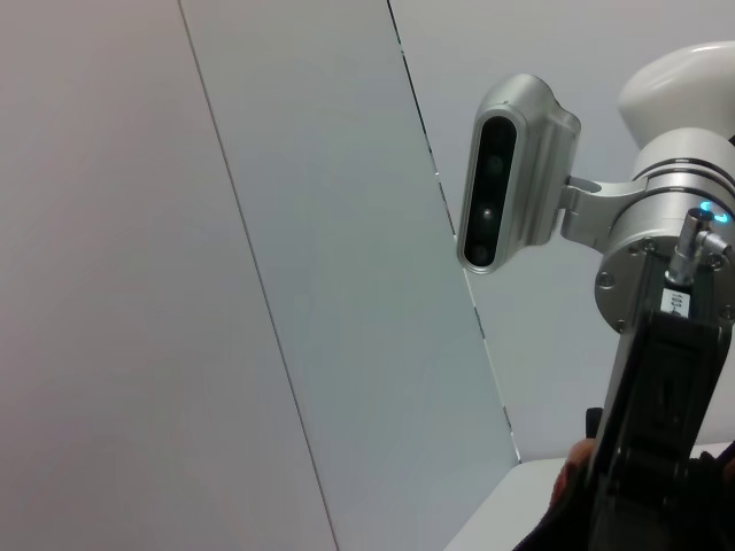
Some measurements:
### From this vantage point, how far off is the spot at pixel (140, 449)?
~46.8 cm

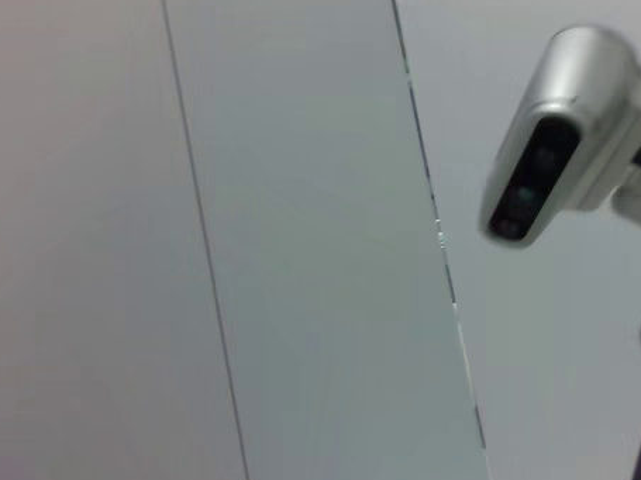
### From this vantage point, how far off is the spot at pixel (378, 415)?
~76.7 cm

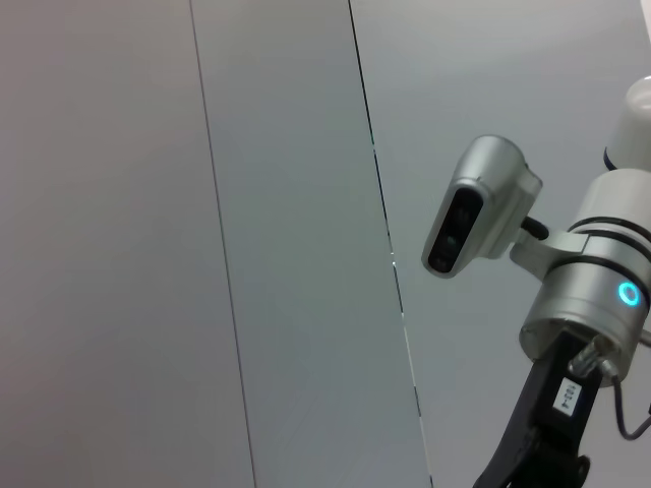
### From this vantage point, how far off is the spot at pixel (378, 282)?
~89.8 cm

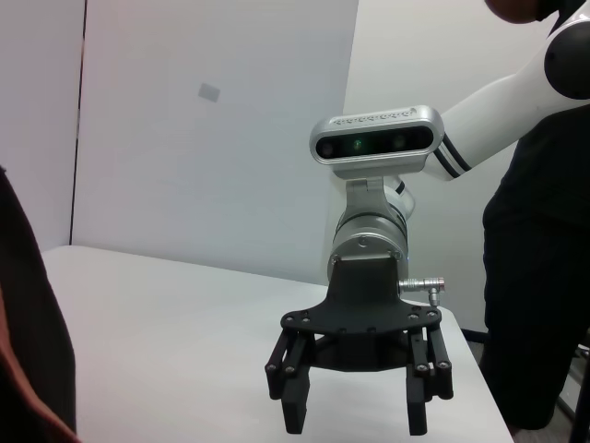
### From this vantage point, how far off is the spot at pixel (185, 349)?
~59.1 cm

